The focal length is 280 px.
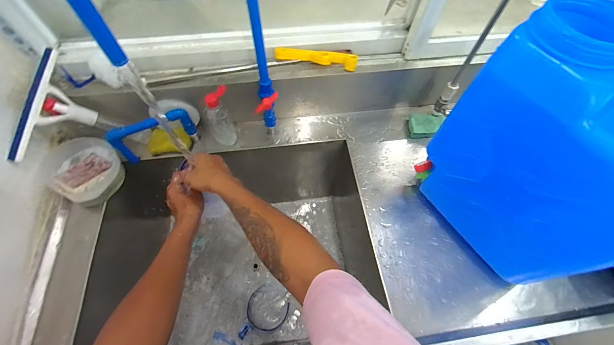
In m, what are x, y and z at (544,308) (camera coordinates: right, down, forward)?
(0.483, 0.277, 0.568)

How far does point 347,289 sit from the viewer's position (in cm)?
29.7

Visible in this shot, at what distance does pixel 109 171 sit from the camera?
0.643 meters

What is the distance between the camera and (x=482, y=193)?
20.57 inches

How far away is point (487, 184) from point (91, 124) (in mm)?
829

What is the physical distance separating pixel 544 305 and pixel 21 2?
48.29 inches

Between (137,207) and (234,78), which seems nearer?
(234,78)

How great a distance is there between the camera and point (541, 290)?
1.947ft

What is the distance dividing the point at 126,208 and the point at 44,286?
0.249 metres

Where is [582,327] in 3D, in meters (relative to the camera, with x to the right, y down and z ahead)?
(0.541, 0.304, 0.549)

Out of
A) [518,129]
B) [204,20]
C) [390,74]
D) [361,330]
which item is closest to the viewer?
[361,330]

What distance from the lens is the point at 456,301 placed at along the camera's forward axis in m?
0.575

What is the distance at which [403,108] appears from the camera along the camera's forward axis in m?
0.829

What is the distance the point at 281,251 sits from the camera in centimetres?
36.7

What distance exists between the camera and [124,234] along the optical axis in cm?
78.3

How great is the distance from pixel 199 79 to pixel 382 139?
0.493 m

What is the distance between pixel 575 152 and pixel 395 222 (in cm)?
35.1

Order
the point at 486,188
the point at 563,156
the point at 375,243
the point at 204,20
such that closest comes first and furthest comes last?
the point at 563,156, the point at 486,188, the point at 375,243, the point at 204,20

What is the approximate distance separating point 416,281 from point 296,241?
1.187 feet

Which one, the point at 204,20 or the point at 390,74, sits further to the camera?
the point at 204,20

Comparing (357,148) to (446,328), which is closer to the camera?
(446,328)

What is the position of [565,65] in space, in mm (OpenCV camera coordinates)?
(316, -130, 342)

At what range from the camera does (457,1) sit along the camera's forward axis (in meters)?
0.918
